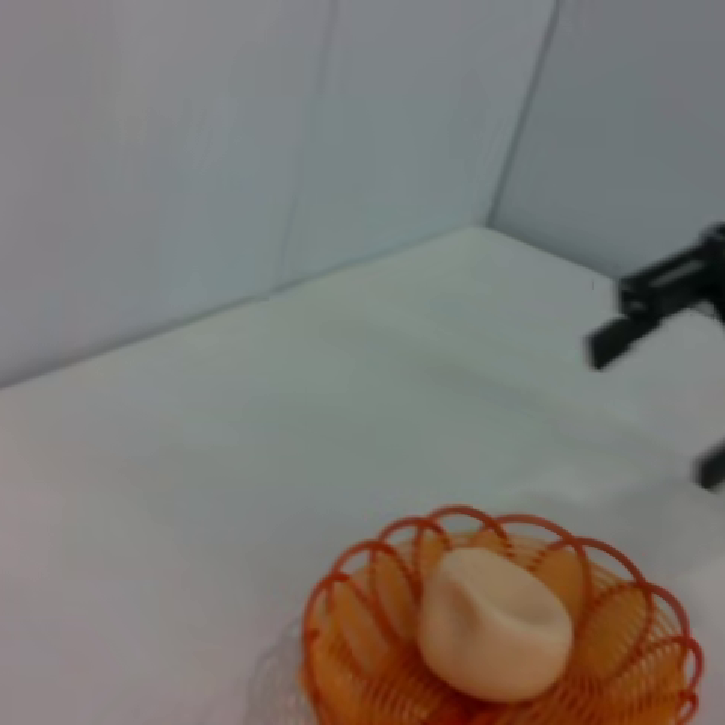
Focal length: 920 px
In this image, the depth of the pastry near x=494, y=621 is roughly 33.1 cm.
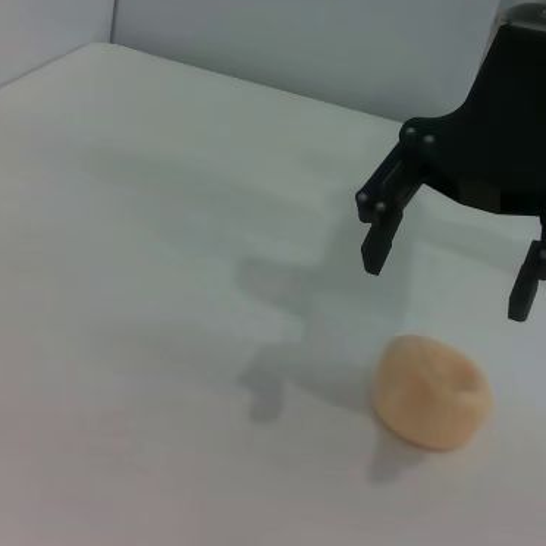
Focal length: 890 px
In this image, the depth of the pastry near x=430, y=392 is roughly 45.2 cm.
